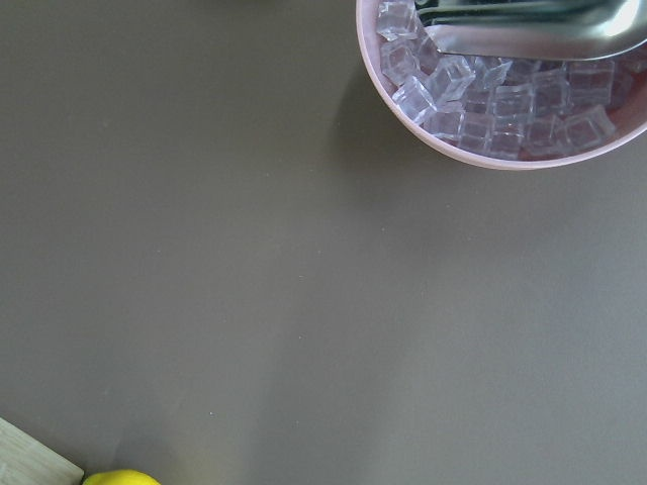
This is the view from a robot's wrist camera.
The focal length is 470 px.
- Point [357, 342] — depth (cm)?
- 36.3 centimeters
- Tell me how far it is between point [374, 19] and point [357, 342]. In cm, please.
- 23.2 centimeters
- how far away is point [597, 93] from the camera in this shot
In cm, please.
- 29.3 centimeters
